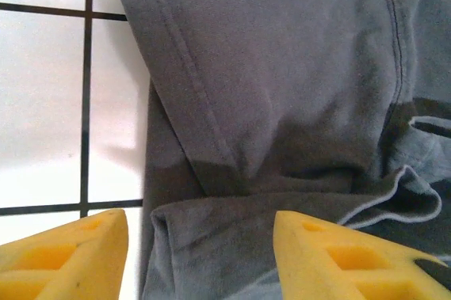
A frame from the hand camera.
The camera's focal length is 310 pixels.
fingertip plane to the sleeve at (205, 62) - 87 millimeters
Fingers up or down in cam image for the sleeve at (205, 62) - Up
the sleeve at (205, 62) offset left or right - 3 millimeters right
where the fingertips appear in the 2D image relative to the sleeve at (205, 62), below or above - Below
